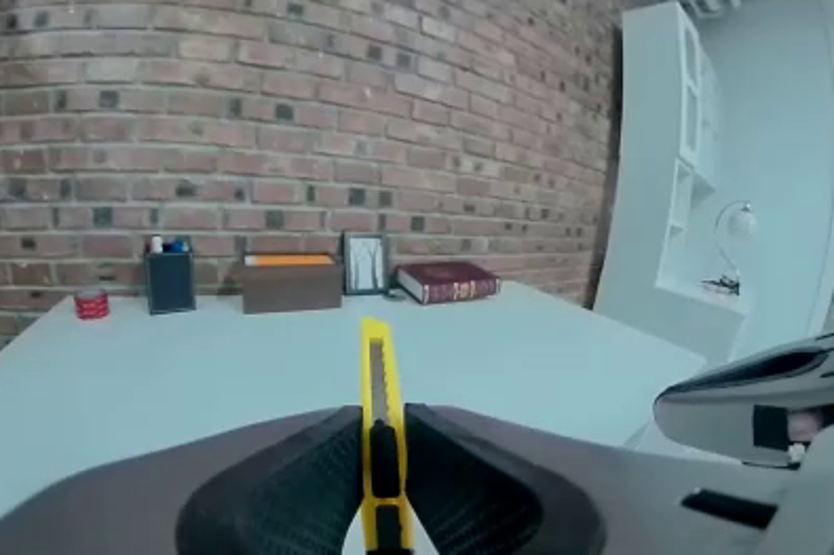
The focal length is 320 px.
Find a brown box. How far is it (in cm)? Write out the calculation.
Location: (271, 290)
Edge pixels: (244, 290), (341, 286)
Apparent span = √((341 - 244)² + (290 - 286)²) = 97 px
True span ≈ 19.0 cm
Depth = focal length × true span / apparent span = 320 × 19.0 / 97 = 62.7 cm
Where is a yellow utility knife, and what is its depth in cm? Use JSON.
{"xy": [389, 526], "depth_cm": 8.8}
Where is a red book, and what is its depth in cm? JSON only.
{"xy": [436, 281], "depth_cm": 73.5}
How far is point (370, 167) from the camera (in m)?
0.760
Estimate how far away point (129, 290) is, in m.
0.572
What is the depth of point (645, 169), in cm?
104.6
